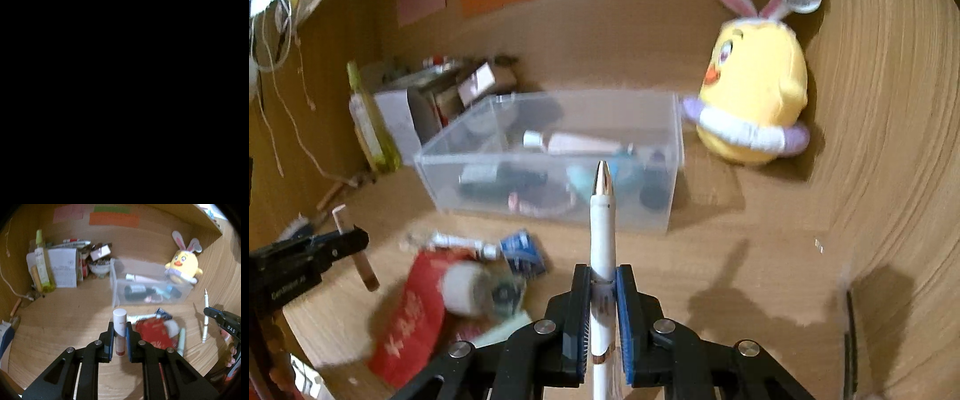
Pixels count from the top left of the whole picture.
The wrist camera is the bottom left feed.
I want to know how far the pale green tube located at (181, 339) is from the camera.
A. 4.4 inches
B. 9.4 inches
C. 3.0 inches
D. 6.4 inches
D
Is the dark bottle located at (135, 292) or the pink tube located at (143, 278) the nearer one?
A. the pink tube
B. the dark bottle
B
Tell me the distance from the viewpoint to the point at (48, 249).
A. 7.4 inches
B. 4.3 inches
A
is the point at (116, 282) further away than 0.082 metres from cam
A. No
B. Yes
B
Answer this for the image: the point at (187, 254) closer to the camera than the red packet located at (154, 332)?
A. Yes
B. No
B
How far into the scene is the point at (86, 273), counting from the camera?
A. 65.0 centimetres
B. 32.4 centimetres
B
